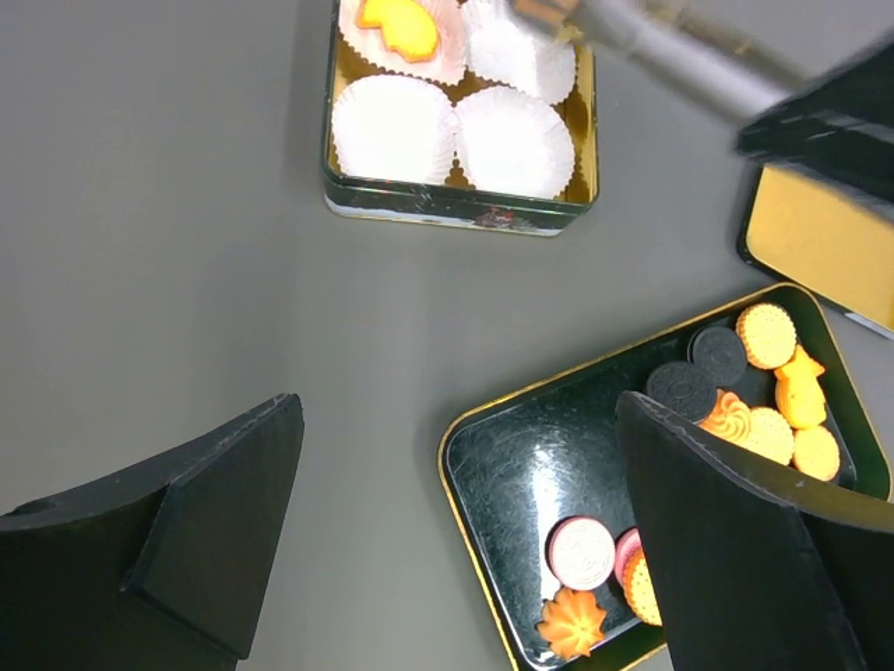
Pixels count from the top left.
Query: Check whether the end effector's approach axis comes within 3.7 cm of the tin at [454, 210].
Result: no
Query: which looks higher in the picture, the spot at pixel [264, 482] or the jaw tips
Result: the jaw tips
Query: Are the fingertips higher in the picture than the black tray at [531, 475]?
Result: yes
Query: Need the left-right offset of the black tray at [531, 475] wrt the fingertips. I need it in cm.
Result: right 4.8
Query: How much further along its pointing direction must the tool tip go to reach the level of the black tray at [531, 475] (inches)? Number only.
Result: 3.1
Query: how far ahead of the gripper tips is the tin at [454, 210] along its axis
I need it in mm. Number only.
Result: 203
